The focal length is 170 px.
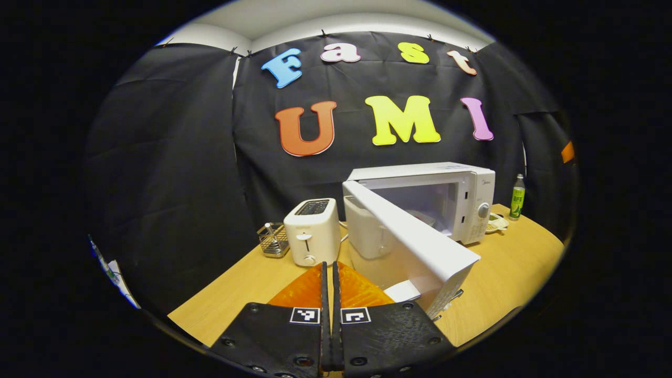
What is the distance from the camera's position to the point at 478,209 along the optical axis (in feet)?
1.067

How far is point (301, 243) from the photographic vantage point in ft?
1.320

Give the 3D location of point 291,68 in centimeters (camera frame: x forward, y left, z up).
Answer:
(67.7, 24.9, 78.6)

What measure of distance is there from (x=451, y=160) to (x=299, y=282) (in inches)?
35.09

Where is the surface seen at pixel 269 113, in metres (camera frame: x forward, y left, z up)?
(0.724, 0.338, 0.454)

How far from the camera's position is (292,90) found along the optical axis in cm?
70.9

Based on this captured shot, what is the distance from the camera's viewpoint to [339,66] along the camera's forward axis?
66.8 centimetres

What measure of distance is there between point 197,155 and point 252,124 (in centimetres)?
32.7

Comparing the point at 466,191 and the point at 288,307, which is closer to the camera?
the point at 288,307

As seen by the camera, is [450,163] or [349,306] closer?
[349,306]

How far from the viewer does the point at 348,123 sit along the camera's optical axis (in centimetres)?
73.8

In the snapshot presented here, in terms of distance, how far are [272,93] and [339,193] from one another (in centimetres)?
70.2

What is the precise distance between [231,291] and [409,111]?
3.460 ft

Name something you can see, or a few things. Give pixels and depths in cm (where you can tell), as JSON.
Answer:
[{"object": "toaster", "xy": [312, 231], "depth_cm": 39.5}, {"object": "wire basket", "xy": [273, 240]}]

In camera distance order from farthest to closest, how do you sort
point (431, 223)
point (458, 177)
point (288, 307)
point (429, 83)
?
point (429, 83) → point (431, 223) → point (458, 177) → point (288, 307)

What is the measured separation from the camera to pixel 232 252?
0.713 m

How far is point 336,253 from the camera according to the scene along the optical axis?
0.457 metres

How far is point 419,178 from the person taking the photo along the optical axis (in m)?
0.361
